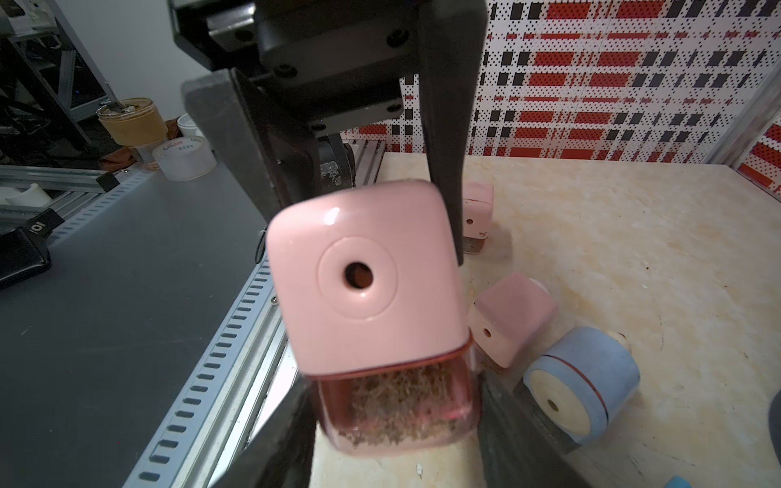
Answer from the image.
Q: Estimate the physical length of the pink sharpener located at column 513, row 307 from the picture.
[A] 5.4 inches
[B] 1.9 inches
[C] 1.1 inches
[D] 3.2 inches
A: [D] 3.2 inches
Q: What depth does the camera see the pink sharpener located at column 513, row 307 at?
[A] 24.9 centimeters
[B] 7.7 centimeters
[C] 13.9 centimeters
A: [A] 24.9 centimeters
